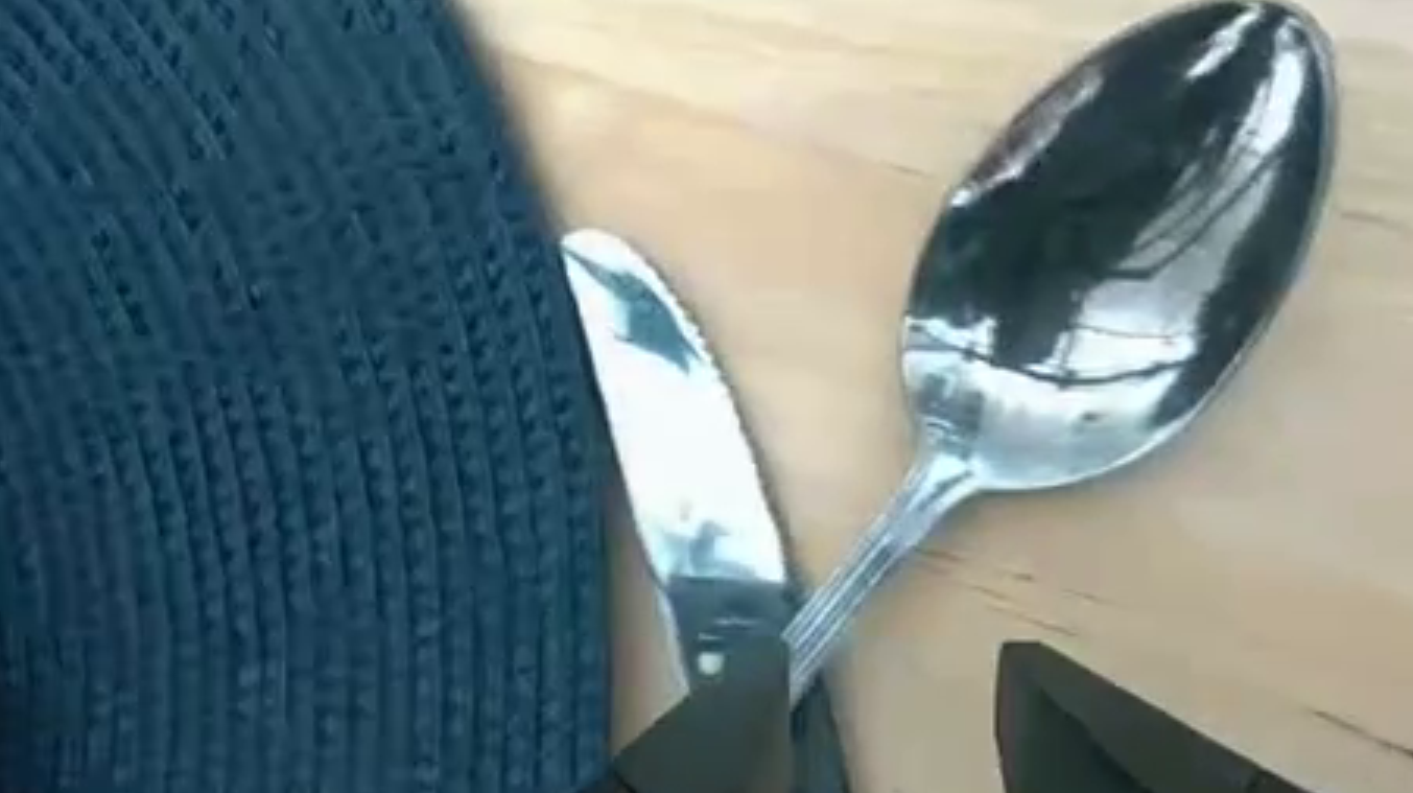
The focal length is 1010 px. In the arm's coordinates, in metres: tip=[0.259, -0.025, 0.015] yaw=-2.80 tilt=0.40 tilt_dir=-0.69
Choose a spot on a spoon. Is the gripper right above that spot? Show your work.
Spoon: pixel (1113, 252)
Where the gripper would land: (916, 643)
Error right in the image ≈ 0.023 m
Error up in the image ≈ 0.047 m
Image right, in the arm's axes = (cos(yaw), sin(yaw)) = (cos(-2.80), sin(-2.80)) = (-0.942, -0.335)
Image up, in the arm's axes = (-sin(yaw), cos(yaw)) = (0.335, -0.942)
Move = error right × image right + error up × image up = 0.023 × (-0.942, -0.335) + 0.047 × (0.335, -0.942) = (-0.006, -0.052) m
New position = tip + move = (0.259, -0.025) + (-0.006, -0.052) = (0.253, -0.077) m
Length of the move = √((-0.006)² + (-0.052)²) = 0.052 m
Lined up (within 0.02 m)? 0.052 ≥ 0.02, so no
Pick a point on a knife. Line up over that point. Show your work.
Knife: pixel (703, 512)
Where the gripper would land: (916, 643)
Error right in the image ≈ -0.029 m
Error up in the image ≈ 0.017 m
Image right, in the arm's axes = (cos(yaw), sin(yaw)) = (cos(-2.80), sin(-2.80)) = (-0.942, -0.335)
Image up, in the arm's axes = (-sin(yaw), cos(yaw)) = (0.335, -0.942)
Move = error right × image right + error up × image up = -0.029 × (-0.942, -0.335) + 0.017 × (0.335, -0.942) = (0.033, -0.006) m
New position = tip + move = (0.259, -0.025) + (0.033, -0.006) = (0.292, -0.031) m
Length of the move = √(0.033² + (-0.006)²) = 0.034 m
Lined up before moving (within 0.02 m)? 0.034 ≥ 0.02, so no
